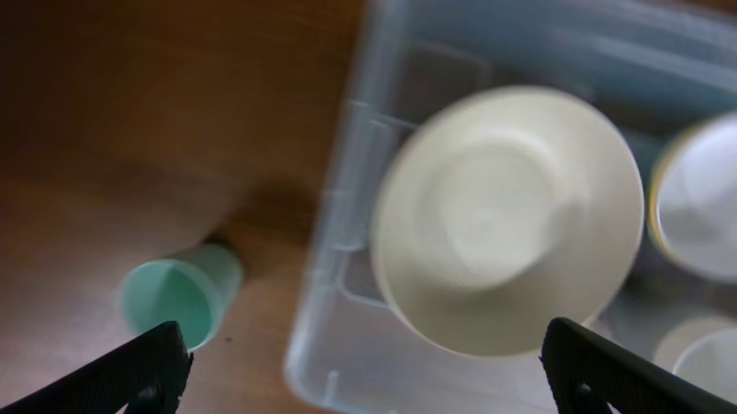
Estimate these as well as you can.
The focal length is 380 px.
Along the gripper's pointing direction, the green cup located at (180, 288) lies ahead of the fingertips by 7 inches.
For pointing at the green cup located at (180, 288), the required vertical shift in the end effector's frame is down.
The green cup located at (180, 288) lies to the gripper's left.
